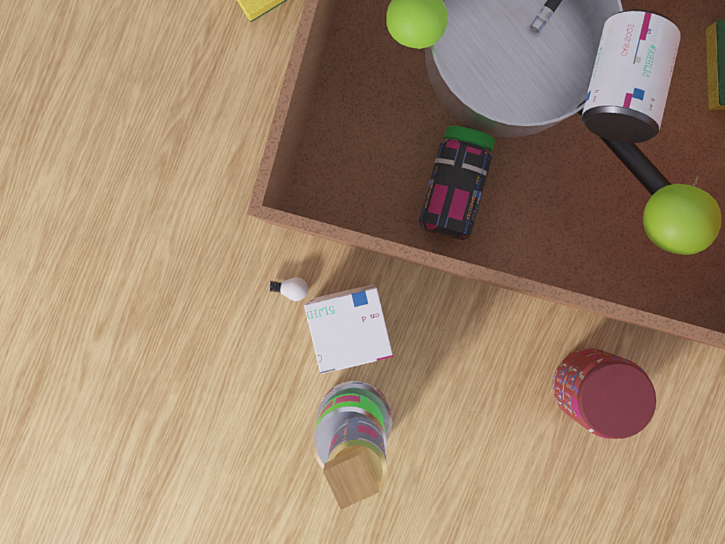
Estimate the distance from the camera to the bulb near [290, 288].
Approx. 111.7 cm.

Depth estimate for the can near [631, 76], please.
Approx. 93.6 cm.

Figure out whether the battery near [544, 15] or the block near [350, 477] is nearer the camera.
The block.

Please tell me the depth of the surface at [438, 423] as seen from the camera.
Approx. 114.4 cm.

What distance separates the surface at [113, 295] from the camera?
Approx. 114.2 cm.

At what distance from the camera does the surface at [563, 438] appear?
Approx. 114.4 cm.

